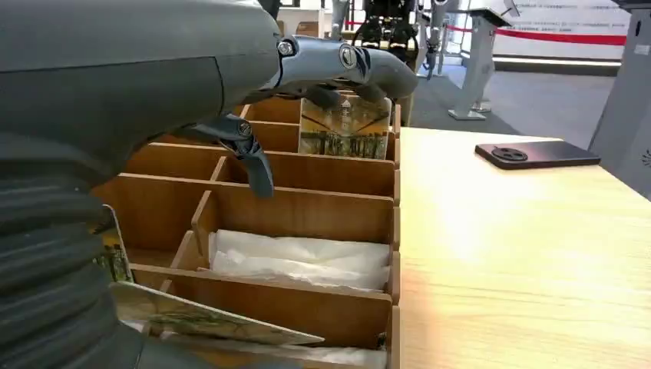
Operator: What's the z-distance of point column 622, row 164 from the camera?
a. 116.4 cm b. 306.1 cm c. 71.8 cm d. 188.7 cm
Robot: a
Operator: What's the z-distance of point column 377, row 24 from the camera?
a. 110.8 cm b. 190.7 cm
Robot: b
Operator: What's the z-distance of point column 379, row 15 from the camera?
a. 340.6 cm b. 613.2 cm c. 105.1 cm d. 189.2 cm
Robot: d
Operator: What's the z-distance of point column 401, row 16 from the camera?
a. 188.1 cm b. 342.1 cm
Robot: a
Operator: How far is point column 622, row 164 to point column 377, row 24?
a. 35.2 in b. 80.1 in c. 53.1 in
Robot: c
